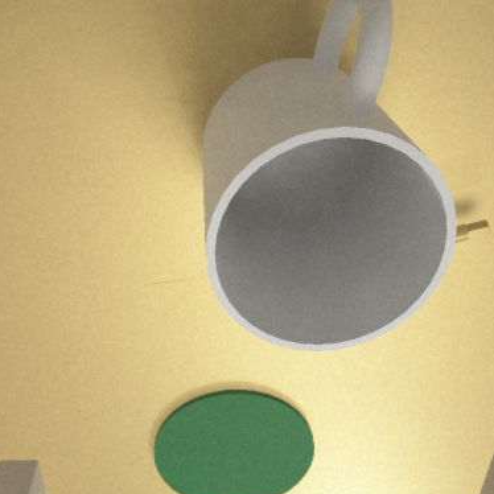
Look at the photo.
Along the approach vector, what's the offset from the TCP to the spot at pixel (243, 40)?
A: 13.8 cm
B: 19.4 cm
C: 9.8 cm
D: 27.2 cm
B

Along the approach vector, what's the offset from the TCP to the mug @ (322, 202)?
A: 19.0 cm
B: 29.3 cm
A

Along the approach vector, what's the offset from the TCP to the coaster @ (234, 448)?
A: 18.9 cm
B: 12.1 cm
A

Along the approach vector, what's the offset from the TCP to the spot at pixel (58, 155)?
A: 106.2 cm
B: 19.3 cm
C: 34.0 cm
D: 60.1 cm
B

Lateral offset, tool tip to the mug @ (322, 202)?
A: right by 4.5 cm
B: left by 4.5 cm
A

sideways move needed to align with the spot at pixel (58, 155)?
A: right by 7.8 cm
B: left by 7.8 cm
B

